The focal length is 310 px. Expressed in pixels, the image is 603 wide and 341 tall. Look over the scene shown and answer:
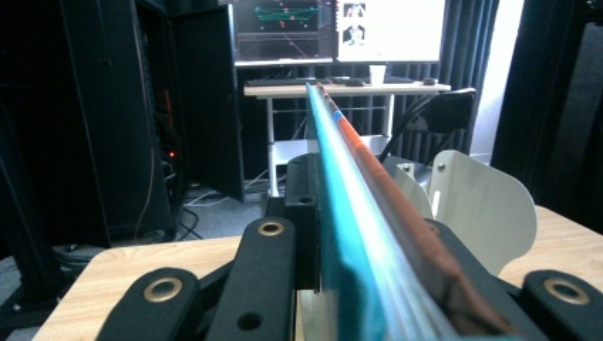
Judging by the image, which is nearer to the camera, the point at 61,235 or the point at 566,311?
the point at 566,311

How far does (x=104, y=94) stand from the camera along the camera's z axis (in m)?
1.209

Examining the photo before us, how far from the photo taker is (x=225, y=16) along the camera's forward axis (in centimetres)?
143.5

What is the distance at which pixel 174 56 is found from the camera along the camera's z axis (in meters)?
1.778

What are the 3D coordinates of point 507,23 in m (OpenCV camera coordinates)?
(1.426, -1.028, 2.129)

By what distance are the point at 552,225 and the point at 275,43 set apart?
1541 millimetres

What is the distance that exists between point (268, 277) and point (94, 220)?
1523 mm

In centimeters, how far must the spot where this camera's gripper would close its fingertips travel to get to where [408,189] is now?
26.5

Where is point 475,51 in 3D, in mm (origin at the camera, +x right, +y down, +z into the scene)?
(1226, -842, 2163)

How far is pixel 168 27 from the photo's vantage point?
1714 millimetres

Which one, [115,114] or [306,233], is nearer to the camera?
[306,233]

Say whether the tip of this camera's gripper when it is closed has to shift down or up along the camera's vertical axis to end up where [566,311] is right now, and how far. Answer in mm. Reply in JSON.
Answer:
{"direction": "down", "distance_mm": 18}

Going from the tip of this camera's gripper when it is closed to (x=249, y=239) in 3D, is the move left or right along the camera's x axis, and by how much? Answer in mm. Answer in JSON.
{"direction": "left", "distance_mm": 22}

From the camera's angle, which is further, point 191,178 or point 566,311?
point 191,178

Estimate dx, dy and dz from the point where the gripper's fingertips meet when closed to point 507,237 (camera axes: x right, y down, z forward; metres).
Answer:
(0.187, 0.057, 0.180)

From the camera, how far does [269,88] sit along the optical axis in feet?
5.059

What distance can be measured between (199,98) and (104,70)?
58.8 centimetres

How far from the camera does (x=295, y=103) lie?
2.118m

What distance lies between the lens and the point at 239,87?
5.522 ft

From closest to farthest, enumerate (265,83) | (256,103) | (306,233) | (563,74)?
(306,233) < (563,74) < (265,83) < (256,103)

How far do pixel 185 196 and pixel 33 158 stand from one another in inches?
32.28

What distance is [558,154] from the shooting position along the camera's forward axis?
1.311 m

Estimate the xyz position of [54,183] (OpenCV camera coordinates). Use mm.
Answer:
(-979, 51, 1213)

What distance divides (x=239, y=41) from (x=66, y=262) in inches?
51.25

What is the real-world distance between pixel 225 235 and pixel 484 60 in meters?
2.127

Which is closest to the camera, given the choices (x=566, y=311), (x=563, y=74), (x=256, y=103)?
(x=566, y=311)

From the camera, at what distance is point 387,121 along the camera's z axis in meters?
2.011
